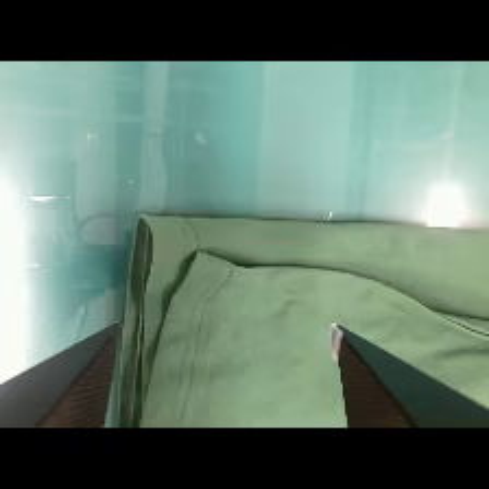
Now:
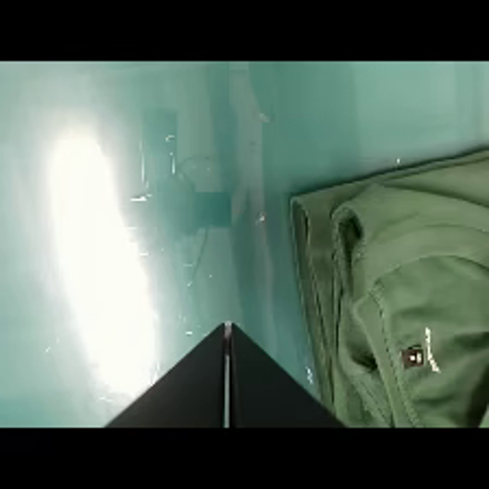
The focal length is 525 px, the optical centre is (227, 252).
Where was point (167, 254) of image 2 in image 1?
[50, 266]
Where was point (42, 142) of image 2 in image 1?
out of view
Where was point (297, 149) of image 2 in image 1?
[224, 174]
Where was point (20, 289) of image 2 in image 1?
out of view
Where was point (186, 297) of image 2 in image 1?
[64, 323]
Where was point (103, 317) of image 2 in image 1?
out of view
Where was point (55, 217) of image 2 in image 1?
out of view
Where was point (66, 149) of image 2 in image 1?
out of view
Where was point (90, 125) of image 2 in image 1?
out of view
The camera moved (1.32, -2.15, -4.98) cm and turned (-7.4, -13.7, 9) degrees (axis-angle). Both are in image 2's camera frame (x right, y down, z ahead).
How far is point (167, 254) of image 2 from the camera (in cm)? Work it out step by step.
In image 1: (50, 266)
Lens distortion: small
Without the rotation = (50, 266) rotated by (7.4, 13.7, -9) degrees = (180, 216)
Disparity in y = 216 − 254 = -38 px
Pixels from centre = 216 − 252 = -36 px
Depth = (focal length × move down − pixels from centre × move ahead) ÷ disparity = (525 × (-2.15) − (-36) × (-4.98)) ÷ (-38) = (-1128.75 − 179.28) ÷ (-38) = -1308.03 ÷ (-38) = 34.4 cm
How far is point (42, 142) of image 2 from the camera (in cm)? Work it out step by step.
In image 1: out of view, so can't triangulate
Depth by eye ≈ 31.9 cm
